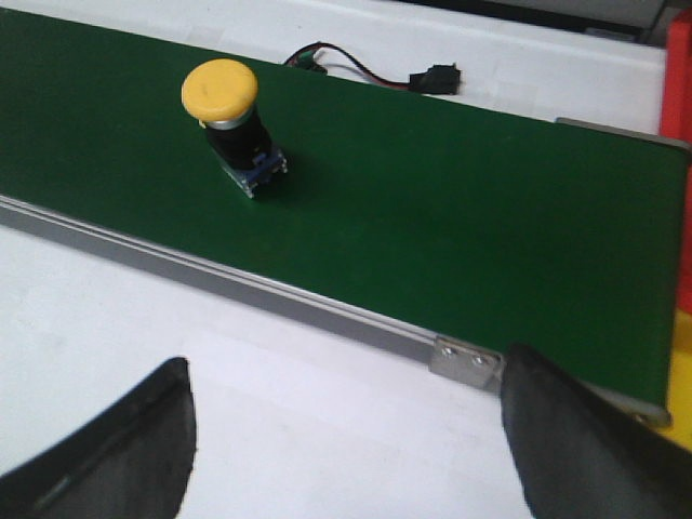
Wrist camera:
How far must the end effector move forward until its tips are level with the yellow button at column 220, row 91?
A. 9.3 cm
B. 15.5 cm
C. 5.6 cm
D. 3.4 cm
B
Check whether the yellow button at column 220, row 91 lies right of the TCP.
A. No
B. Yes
A
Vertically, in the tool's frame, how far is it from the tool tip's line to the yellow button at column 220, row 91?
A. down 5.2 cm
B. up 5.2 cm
B
